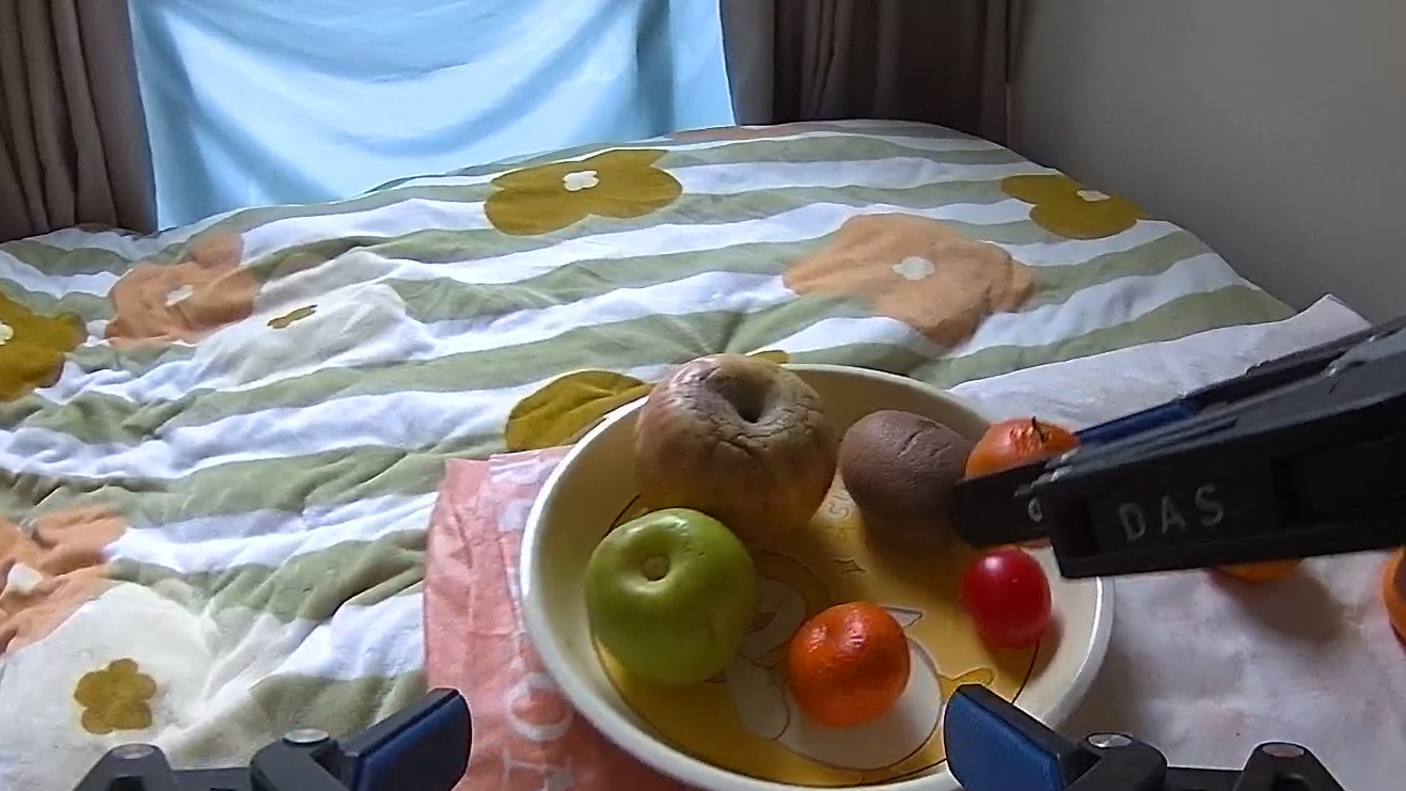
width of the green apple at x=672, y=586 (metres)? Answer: It's about 0.051m across.
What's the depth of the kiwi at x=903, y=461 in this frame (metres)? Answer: Somewhere near 0.279m.
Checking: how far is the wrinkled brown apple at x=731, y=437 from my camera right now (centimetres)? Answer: That's 25.3cm.
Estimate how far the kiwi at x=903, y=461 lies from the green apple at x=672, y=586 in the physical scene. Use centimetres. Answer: Approximately 10.4cm.
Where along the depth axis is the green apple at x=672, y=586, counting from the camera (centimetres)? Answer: The green apple at x=672, y=586 sits about 22.5cm away.
